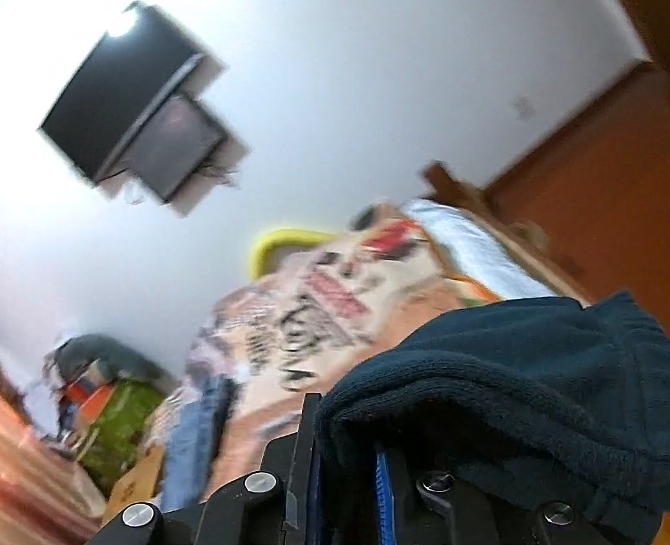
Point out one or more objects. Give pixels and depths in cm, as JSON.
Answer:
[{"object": "pants", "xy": [531, 399], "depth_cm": 8.8}, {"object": "TV", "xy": [128, 99], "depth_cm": 133.3}]

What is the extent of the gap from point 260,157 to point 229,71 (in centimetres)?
39.4

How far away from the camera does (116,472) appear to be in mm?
1586

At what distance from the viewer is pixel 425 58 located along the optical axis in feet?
4.70

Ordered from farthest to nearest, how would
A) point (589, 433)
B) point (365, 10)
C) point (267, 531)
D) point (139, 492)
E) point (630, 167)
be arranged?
point (365, 10) > point (630, 167) > point (139, 492) > point (589, 433) > point (267, 531)

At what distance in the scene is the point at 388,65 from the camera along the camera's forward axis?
1.44 metres

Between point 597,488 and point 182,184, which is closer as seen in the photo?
point 597,488

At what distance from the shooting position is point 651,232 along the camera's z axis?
0.86 m

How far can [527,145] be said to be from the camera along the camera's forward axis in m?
1.60

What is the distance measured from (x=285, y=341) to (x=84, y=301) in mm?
1582

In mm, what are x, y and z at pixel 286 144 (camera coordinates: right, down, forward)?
(-199, -527, 1544)

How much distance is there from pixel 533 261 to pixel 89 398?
1882mm

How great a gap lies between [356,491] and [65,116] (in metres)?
1.86

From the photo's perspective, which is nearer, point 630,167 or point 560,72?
point 630,167

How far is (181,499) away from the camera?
482mm

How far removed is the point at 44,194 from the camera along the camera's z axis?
1.50m

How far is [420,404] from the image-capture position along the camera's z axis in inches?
3.64

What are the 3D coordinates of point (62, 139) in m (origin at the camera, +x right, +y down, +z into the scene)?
(-1.197, -0.622, 1.357)
